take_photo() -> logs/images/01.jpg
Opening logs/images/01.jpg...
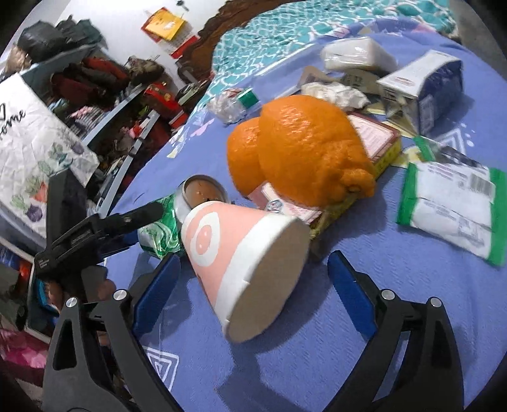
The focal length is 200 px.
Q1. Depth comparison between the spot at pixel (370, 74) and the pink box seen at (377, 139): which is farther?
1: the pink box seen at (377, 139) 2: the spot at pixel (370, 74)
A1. 2

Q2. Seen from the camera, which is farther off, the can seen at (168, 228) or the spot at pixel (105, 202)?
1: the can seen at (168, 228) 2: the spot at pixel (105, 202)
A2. 2

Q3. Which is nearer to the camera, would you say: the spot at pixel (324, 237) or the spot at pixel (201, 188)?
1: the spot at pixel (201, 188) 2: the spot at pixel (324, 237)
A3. 2

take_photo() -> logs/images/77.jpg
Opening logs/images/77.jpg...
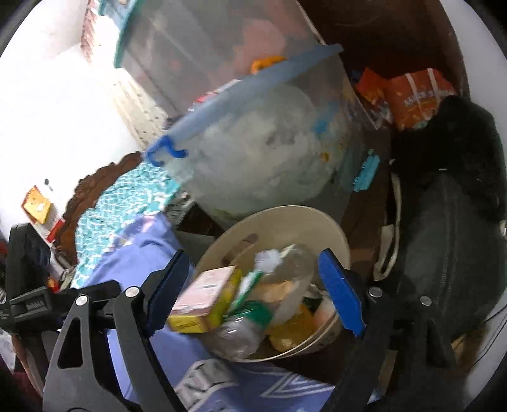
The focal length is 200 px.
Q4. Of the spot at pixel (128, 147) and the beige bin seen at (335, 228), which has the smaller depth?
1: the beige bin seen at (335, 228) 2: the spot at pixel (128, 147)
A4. 1

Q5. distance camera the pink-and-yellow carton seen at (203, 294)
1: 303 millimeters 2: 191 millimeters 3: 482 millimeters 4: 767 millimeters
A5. 2

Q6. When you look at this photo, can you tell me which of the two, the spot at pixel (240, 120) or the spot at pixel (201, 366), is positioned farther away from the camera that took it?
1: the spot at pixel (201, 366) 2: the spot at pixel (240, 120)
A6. 2

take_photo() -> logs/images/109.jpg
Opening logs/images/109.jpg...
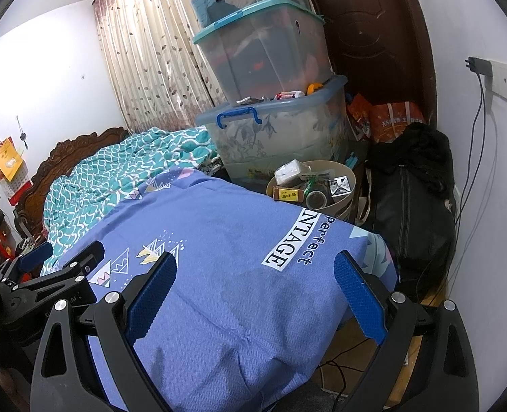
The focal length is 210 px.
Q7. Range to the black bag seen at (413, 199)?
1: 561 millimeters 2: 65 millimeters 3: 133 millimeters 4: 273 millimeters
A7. 1

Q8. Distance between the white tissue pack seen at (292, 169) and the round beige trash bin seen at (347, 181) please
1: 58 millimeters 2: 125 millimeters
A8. 2

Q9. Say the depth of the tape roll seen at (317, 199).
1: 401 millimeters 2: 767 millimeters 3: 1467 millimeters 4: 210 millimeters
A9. 1

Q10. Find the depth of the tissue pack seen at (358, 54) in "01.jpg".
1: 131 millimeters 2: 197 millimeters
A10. 1

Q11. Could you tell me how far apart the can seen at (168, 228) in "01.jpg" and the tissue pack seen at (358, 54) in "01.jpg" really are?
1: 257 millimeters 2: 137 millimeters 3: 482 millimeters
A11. 1

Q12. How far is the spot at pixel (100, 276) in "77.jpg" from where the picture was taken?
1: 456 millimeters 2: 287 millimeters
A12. 1

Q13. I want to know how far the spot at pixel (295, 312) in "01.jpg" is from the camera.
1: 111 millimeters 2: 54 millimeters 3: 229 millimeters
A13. 1

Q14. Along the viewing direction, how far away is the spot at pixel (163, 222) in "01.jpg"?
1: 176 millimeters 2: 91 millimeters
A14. 1

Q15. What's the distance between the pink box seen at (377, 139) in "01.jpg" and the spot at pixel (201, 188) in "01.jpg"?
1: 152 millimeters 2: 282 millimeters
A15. 1

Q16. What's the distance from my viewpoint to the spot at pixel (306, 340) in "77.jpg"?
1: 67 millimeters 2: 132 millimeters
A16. 2

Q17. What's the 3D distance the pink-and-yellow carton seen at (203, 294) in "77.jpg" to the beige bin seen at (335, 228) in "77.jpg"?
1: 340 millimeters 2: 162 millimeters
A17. 2

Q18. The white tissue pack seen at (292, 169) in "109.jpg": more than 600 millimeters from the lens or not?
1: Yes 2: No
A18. 2

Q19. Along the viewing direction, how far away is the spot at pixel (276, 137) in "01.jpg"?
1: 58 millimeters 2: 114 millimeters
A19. 2

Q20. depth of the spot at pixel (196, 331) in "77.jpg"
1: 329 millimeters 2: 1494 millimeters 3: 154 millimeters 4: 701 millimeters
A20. 3

